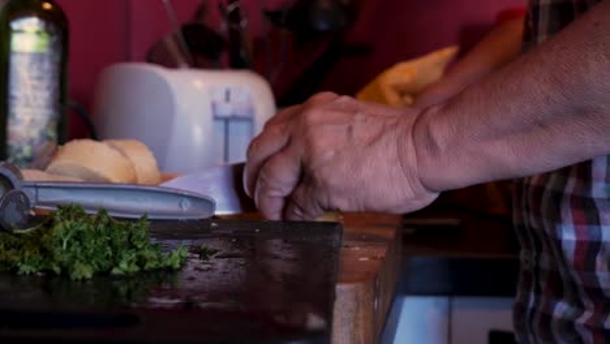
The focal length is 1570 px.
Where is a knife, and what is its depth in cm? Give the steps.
Position in the image: (218, 188)
Edges: (160, 184), (253, 201)
Size in the image = sqrt((253 - 160)**2 + (201 - 184)**2) = 95 px
Real size ~ 10.3 cm
Depth = focal length * real size / size in the image = 1570 * 10.3 / 95 = 170.2 cm
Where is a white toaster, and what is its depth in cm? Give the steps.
Position in the image: (183, 112)
Edges: (94, 103), (266, 120)
Size in the image = sqrt((266 - 94)**2 + (120 - 103)**2) = 173 px
Real size ~ 24.4 cm
Depth = focal length * real size / size in the image = 1570 * 24.4 / 173 = 221.4 cm
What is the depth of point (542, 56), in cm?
142.6
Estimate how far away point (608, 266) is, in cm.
162.6
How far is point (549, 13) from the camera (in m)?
1.763
